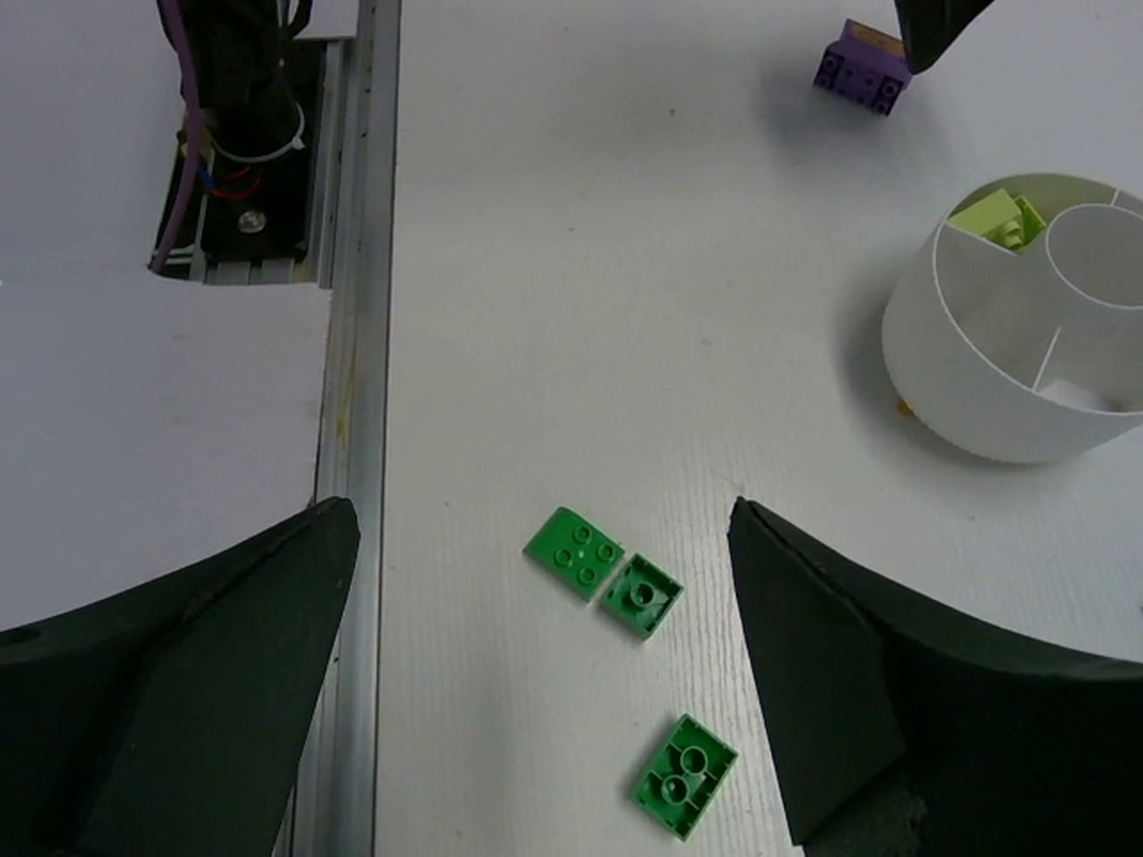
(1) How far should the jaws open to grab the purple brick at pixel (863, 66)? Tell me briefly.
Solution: roughly 6.3 cm
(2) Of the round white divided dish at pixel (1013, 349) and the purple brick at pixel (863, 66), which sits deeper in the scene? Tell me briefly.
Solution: It's the purple brick.
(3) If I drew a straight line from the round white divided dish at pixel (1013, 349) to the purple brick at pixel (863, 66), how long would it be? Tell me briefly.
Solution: Looks like 26.0 cm.
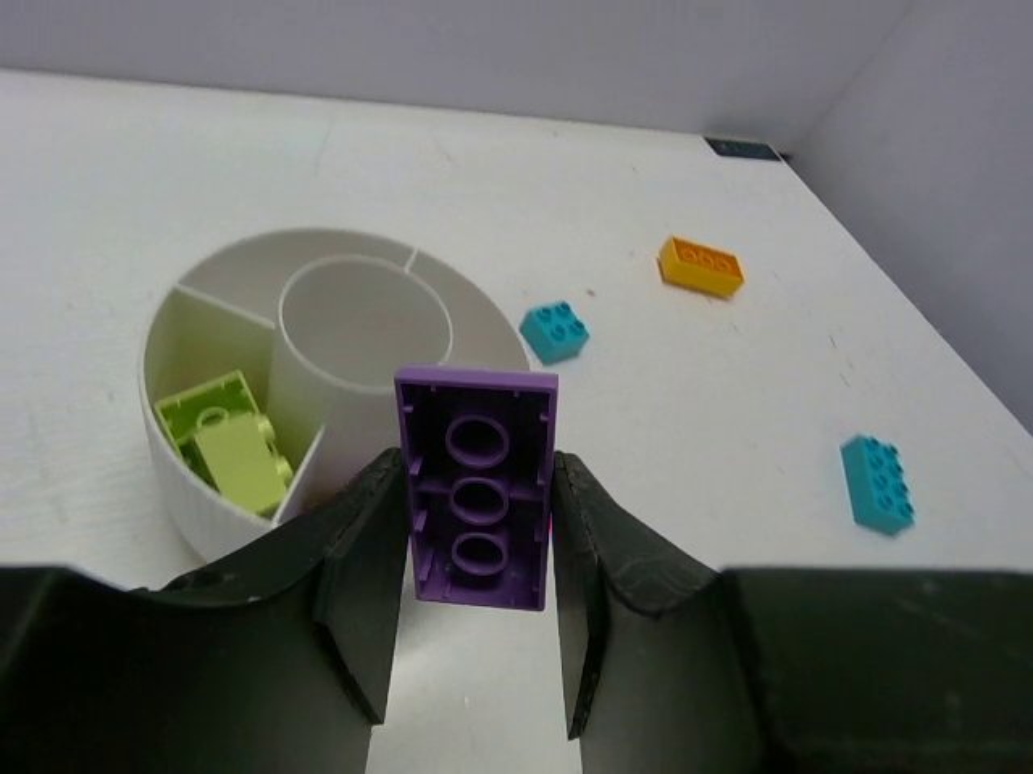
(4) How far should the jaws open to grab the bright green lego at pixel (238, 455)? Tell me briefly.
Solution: roughly 2.2 cm
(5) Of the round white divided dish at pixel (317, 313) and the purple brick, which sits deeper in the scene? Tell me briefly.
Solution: It's the round white divided dish.
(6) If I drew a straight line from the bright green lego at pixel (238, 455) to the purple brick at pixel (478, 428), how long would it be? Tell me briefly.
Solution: Looks like 10.8 cm.
